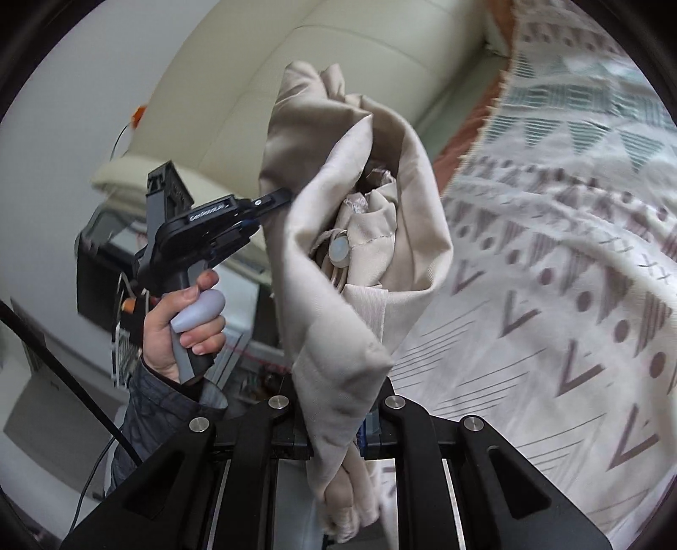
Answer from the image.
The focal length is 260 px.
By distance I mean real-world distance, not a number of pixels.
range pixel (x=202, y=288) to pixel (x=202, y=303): 1.3 centimetres
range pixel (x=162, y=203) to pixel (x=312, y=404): 22.2 centimetres
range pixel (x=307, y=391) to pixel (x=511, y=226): 23.4 centimetres
